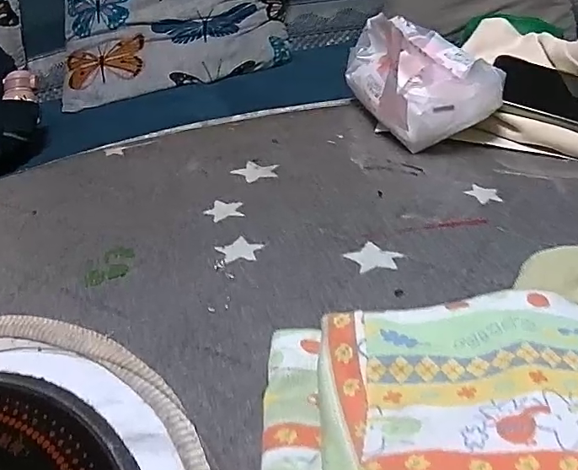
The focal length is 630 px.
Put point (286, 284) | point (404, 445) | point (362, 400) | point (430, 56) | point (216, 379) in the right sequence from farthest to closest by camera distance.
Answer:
point (430, 56) > point (286, 284) > point (216, 379) > point (362, 400) > point (404, 445)

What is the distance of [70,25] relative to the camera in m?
1.573

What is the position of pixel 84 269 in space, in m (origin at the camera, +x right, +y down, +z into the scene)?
(-0.117, 0.015, 0.347)

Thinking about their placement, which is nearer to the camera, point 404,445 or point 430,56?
point 404,445

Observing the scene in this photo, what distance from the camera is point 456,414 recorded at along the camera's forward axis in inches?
8.17

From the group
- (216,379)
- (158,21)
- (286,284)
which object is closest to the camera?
(216,379)

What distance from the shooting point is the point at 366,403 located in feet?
0.726

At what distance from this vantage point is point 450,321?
0.806 feet

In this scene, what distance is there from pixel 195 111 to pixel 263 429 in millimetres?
1267

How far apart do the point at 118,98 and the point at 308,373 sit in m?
1.449

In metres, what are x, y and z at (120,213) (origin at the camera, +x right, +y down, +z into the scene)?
(-0.108, -0.017, 0.395)

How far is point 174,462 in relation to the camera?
230 millimetres

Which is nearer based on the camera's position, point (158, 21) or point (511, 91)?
point (511, 91)

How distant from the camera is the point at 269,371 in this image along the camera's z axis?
25.2cm

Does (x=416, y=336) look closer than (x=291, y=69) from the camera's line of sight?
Yes

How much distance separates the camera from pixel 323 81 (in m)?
1.531

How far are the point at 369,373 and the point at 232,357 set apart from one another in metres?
0.072

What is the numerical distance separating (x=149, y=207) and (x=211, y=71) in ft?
4.214

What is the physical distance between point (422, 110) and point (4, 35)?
1.487 m

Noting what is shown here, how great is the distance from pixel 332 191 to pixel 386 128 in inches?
4.01

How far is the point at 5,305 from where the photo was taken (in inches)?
12.96

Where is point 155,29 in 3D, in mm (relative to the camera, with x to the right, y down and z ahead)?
(-361, -556, 1585)

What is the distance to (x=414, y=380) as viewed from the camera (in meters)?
0.225
